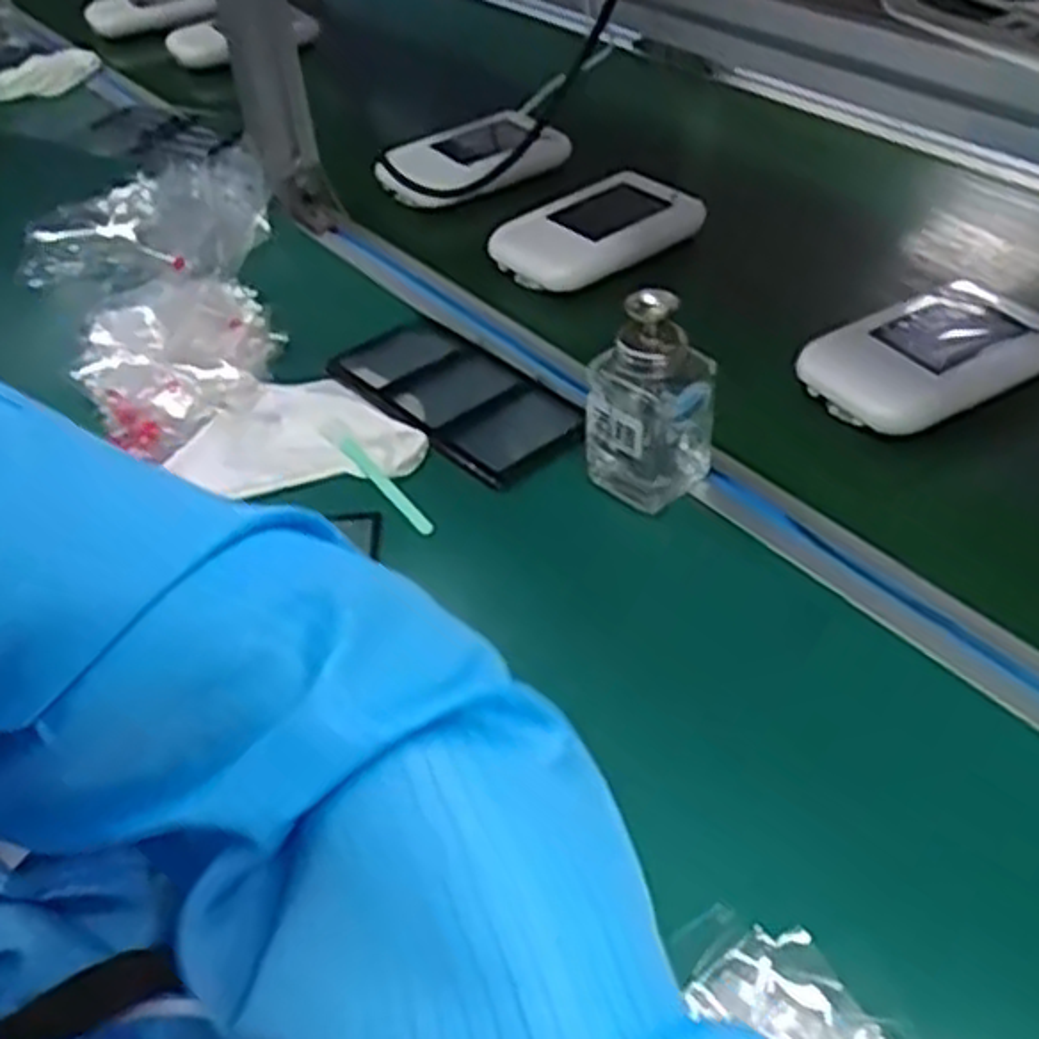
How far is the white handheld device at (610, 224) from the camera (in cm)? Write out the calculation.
Edges: (502, 271), (684, 193)
Actual size ≈ 15.3 cm
Size in pixels = √((684 − 502)² + (271 − 193)²) = 198 px
Focal length ≈ 1110 px
Distance = focal length × actual size / size in pixels = 1110 × 15.3 / 198 = 85.8 cm
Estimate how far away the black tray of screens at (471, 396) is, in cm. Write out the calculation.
Edges: (329, 367), (582, 430)
Actual size ≈ 17.0 cm
Size in pixels = √((582 − 329)² + (430 − 367)²) = 261 px
Distance = focal length × actual size / size in pixels = 1110 × 17.0 / 261 = 72.3 cm
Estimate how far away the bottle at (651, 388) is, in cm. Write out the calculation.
Edges: (660, 288), (646, 514)
Actual size ≈ 12.5 cm
Size in pixels = √((660 − 646)² + (514 − 288)²) = 226 px
Distance = focal length × actual size / size in pixels = 1110 × 12.5 / 226 = 61.4 cm
